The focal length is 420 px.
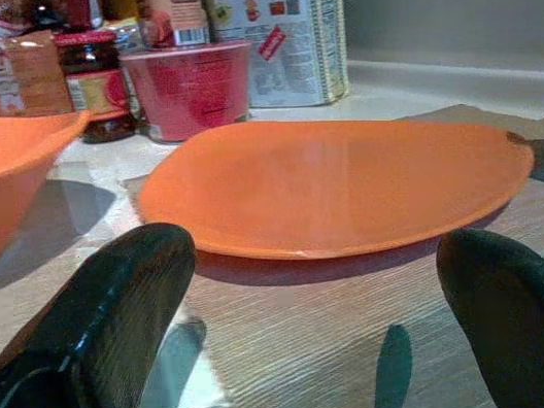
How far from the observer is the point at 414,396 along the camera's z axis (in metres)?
0.158

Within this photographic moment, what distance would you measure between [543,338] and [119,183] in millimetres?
286

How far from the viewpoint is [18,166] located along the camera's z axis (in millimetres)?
165

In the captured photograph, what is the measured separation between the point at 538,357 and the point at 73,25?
0.497 m

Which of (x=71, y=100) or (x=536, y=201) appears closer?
(x=536, y=201)

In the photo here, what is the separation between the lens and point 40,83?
440 millimetres

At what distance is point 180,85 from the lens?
0.372 metres

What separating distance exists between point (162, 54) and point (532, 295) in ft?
1.142

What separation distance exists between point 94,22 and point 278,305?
0.419 m

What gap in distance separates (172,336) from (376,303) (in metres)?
0.071

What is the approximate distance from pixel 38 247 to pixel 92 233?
2.6cm

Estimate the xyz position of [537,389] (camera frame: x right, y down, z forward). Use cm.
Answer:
(4.3, 3.0, 6.7)

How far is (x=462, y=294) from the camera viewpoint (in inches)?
3.53

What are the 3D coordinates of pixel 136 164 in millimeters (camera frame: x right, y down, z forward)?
(-112, -33, 351)

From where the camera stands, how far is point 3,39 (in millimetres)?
420

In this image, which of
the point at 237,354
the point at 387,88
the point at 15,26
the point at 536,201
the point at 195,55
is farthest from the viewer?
the point at 387,88

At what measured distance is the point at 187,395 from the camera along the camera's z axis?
12.2 cm

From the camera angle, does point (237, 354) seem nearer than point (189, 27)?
Yes

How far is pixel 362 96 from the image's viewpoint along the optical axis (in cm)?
51.5

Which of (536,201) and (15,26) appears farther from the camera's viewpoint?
(15,26)

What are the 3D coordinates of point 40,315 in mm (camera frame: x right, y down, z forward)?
(-35, 17, 65)

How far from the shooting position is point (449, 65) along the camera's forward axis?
0.443 metres

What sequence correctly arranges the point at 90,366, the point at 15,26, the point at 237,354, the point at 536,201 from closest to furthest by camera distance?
the point at 90,366 < the point at 237,354 < the point at 536,201 < the point at 15,26
